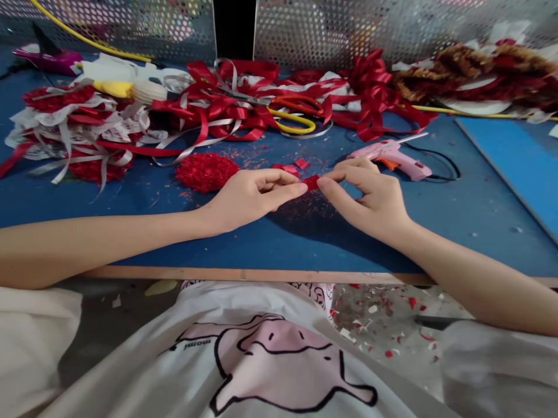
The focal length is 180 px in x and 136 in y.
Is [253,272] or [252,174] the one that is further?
[253,272]

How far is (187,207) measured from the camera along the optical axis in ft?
0.790

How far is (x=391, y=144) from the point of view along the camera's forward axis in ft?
1.105

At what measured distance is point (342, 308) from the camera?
40.57 inches

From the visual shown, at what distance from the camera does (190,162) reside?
0.823 feet

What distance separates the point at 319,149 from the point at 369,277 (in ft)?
0.897

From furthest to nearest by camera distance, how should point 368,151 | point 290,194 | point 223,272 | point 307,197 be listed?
point 368,151, point 307,197, point 223,272, point 290,194

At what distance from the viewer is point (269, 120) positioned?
32.0cm

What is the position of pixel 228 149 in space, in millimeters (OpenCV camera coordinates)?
(-86, -134, 300)

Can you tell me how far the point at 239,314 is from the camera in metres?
0.293

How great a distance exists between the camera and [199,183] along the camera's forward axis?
24.5 cm

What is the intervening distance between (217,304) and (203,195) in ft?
0.891

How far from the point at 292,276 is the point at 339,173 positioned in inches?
6.66

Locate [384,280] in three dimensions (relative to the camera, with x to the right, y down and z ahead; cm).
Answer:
(13.1, 11.9, 24.8)

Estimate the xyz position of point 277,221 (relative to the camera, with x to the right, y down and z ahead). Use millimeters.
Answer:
(-3, 21, 252)

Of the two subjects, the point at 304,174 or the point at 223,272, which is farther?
the point at 304,174

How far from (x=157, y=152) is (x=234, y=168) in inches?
4.88

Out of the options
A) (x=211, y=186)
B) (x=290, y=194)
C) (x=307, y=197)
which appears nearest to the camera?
(x=290, y=194)

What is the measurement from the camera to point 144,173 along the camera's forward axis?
252 millimetres

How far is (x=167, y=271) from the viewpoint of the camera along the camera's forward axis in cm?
20.4

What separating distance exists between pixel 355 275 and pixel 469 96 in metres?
0.560

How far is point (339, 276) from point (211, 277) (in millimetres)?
156
